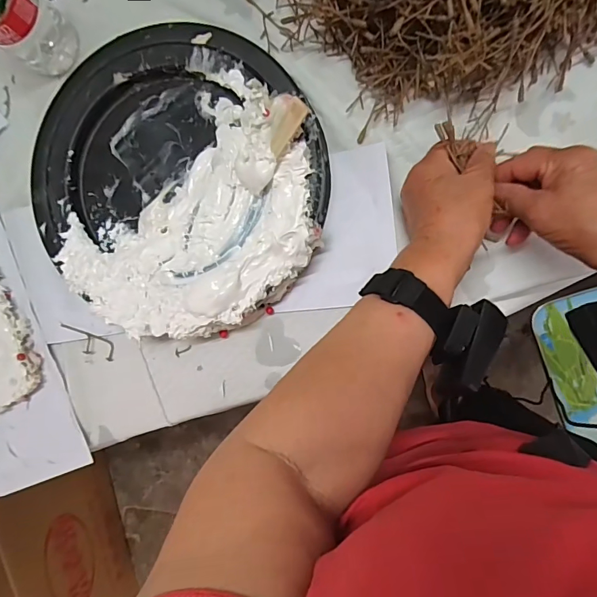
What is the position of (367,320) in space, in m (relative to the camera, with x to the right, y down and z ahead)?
(0.045, 0.014, 0.278)

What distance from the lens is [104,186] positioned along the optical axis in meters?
0.42

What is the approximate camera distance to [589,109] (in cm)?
38.8

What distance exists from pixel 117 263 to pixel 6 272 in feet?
0.52

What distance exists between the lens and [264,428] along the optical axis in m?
0.24

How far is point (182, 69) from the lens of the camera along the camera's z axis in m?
0.40

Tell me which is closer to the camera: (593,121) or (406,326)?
(406,326)

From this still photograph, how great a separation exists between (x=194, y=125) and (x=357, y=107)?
0.15 meters

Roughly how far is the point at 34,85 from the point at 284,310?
36.8cm

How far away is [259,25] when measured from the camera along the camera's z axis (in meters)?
0.41

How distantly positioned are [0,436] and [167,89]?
410mm

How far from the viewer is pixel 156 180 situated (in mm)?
415

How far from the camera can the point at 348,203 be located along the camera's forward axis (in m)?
0.41

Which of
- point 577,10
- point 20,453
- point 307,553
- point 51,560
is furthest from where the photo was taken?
point 51,560

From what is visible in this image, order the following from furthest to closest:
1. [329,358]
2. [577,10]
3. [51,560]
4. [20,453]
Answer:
1. [51,560]
2. [20,453]
3. [577,10]
4. [329,358]

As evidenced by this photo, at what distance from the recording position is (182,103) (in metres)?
0.41

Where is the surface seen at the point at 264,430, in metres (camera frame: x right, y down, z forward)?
(-0.019, 0.074, 0.240)

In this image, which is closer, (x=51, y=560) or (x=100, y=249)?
(x=100, y=249)

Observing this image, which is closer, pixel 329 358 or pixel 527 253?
pixel 329 358

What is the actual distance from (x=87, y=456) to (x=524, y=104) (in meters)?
0.55

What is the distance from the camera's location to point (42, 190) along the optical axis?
0.42m

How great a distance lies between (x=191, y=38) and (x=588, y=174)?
34.5 centimetres

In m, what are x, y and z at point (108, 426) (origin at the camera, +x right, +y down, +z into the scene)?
(-0.204, 0.137, 0.461)
